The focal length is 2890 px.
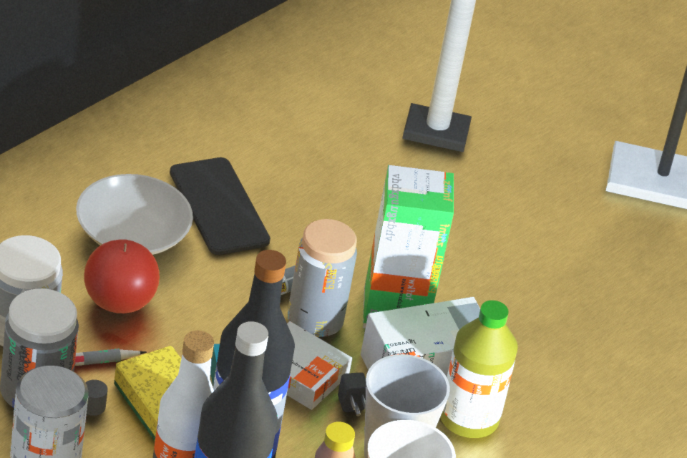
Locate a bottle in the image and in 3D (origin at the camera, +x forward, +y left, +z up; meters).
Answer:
[480, 373], at (3.079, -0.146, -0.153)

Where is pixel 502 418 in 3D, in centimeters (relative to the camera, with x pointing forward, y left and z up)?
(317.3, -17.5, -20.8)

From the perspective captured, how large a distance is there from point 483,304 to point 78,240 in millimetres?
508

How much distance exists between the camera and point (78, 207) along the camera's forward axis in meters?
3.29

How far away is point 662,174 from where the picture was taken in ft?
11.46

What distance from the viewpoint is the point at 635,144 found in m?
3.56

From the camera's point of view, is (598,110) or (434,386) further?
(598,110)

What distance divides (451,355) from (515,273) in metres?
0.27

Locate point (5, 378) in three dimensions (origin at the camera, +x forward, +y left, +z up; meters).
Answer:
(3.066, 0.358, -0.159)

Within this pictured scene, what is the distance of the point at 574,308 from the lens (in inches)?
130.78

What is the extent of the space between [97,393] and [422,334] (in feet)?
1.19

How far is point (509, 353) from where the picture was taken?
3079 millimetres

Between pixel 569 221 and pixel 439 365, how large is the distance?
356 mm

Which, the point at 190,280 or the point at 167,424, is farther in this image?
the point at 190,280

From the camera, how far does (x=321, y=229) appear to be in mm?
3169

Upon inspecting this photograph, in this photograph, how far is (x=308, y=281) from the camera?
124.88 inches

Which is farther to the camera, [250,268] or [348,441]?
[250,268]

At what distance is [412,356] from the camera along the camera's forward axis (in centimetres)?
306.9

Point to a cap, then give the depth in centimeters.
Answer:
[96,397], 307.5 centimeters
